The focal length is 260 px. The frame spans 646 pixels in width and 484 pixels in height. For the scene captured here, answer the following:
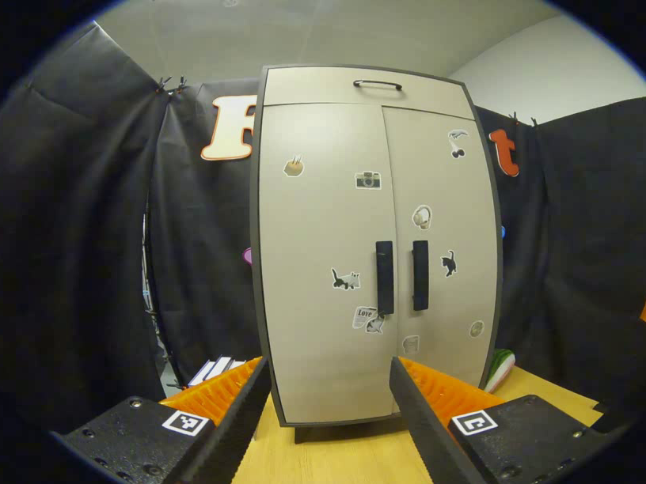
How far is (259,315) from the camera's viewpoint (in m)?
0.431

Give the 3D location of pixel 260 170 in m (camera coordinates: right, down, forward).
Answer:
(-0.115, -0.149, 0.436)

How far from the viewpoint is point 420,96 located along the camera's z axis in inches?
18.43

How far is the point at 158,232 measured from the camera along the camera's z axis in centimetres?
69.6

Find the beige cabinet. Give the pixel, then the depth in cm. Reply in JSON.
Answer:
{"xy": [372, 262], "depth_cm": 43.2}

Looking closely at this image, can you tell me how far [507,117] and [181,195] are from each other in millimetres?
1449

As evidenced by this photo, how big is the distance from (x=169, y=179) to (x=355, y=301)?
73.9 cm

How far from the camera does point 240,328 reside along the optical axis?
77.1 centimetres

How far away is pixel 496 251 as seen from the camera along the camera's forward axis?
0.449 metres

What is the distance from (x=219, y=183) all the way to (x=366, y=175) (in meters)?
0.527

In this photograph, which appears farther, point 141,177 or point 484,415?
point 141,177

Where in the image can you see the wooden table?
[332, 469]

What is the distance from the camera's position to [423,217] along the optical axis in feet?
1.473

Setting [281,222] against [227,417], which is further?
[281,222]

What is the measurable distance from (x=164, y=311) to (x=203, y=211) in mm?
398

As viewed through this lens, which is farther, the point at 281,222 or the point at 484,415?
the point at 281,222

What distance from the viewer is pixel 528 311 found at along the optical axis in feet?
2.750

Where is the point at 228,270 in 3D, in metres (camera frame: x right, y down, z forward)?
(-0.305, 0.103, 0.769)

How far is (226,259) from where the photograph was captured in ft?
2.520
